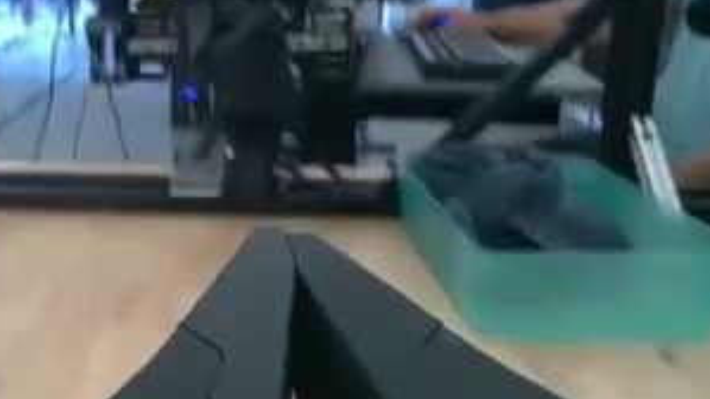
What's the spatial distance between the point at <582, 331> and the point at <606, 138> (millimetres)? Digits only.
284
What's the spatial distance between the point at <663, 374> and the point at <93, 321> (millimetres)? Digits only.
370
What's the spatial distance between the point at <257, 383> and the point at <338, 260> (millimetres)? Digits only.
33
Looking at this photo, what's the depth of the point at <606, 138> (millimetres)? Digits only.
807
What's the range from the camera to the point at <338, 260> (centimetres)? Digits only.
9.6
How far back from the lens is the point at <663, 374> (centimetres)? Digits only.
53.7
